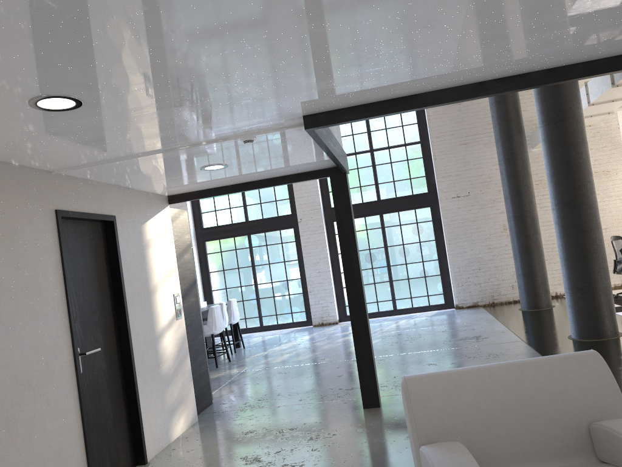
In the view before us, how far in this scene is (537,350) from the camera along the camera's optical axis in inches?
250

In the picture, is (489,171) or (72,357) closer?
(72,357)

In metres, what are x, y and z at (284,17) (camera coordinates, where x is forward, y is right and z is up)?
(1.89, -0.09, 0.79)

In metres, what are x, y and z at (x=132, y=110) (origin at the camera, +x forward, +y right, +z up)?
(2.65, -0.88, 0.65)

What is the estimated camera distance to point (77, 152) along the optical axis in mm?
3293

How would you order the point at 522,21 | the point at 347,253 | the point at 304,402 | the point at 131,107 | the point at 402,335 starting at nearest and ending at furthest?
the point at 522,21 < the point at 131,107 < the point at 347,253 < the point at 304,402 < the point at 402,335

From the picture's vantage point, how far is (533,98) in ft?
35.7

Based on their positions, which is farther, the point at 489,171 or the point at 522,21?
the point at 489,171

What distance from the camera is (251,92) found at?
265 cm

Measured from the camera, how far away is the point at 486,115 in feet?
36.2

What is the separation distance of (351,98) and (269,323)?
9.61m

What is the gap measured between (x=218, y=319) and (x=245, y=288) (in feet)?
12.6

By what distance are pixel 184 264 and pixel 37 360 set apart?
2591mm

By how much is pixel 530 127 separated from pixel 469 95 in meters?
8.74

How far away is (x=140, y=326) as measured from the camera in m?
4.57

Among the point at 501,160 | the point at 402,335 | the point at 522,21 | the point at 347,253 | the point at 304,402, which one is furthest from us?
the point at 501,160

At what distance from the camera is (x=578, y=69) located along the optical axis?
2928 millimetres

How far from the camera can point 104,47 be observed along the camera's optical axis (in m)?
1.92

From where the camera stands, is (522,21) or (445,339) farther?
(445,339)

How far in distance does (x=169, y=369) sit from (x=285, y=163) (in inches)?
85.5

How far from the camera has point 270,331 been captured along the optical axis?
12.0 metres

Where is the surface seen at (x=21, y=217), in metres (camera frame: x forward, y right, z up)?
(3.34, -1.80, 0.15)

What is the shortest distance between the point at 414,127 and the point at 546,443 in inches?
387
